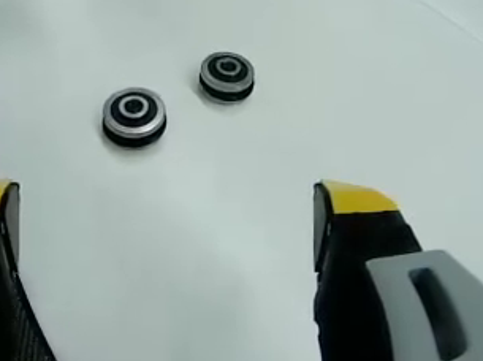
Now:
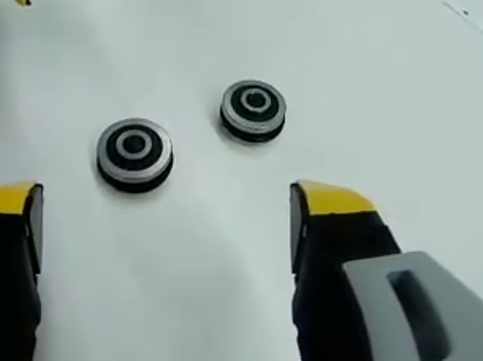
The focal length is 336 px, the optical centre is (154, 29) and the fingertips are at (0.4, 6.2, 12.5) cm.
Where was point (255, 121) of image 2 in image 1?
[229, 82]
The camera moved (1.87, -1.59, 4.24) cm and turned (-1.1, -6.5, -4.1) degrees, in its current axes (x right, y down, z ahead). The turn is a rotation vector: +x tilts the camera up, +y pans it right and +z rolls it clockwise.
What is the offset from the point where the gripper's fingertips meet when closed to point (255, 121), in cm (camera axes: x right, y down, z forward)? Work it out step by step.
Match in image 1: (229, 82)
Lens distortion: too large to triangulate
Estimated depth ≈ 19.1 cm
Right of the camera ≈ 6.1 cm
Down from the camera ≈ 5.6 cm
From the fingertips = (right, down, depth) − fingertips = (6.1, 5.6, 19.1) − (0.4, 6.2, 12.5) = (5.7, -0.6, 6.6) cm
Is that point where the fingertips would close? no
